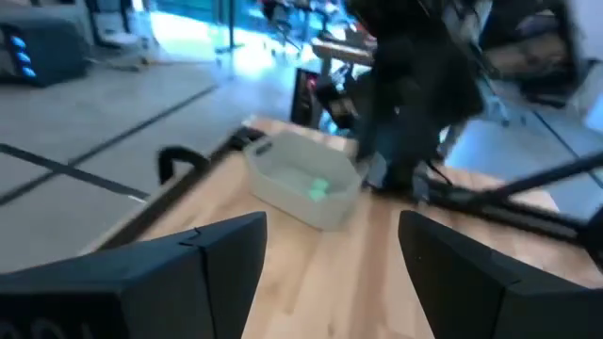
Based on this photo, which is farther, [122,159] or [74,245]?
[122,159]

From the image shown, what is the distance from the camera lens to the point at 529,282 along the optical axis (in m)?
0.058

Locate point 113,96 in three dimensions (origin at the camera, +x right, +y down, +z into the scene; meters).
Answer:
(-1.694, -0.673, 2.681)

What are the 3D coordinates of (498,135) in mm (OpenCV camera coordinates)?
(2063, -397, 3216)

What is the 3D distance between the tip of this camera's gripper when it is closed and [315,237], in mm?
396

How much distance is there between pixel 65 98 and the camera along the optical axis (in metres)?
2.537

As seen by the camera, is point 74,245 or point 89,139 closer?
point 74,245

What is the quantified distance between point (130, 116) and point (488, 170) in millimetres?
2979

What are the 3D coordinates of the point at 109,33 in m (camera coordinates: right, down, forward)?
(-2.362, -1.687, 3.660)

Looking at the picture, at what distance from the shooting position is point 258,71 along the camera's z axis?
377.0cm

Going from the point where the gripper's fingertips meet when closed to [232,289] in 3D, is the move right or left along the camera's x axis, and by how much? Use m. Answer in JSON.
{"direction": "left", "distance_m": 0.027}

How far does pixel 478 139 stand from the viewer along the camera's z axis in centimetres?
302.6

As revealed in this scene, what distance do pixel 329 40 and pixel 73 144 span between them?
5.910ft

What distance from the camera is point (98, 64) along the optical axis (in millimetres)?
3233

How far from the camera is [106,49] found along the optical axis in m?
3.474

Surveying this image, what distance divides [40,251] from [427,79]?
169.0cm

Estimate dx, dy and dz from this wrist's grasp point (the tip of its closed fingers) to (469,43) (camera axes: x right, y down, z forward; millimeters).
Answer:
(112, -115, 115)

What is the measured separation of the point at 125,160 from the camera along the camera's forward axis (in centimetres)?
193.8

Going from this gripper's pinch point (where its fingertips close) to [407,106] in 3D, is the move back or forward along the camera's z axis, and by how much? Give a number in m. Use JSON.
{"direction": "forward", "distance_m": 0.127}

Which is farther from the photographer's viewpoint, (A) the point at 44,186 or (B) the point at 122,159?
(B) the point at 122,159

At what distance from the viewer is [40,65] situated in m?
2.543

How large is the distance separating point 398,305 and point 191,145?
2.052m

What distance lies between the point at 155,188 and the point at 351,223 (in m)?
1.540

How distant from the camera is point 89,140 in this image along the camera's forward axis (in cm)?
207.8

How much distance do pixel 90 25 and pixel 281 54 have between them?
2285 mm

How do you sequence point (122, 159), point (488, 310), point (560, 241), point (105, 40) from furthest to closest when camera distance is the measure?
point (105, 40) → point (122, 159) → point (560, 241) → point (488, 310)

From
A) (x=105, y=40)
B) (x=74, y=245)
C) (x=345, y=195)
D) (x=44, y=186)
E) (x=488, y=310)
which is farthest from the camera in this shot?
(x=105, y=40)
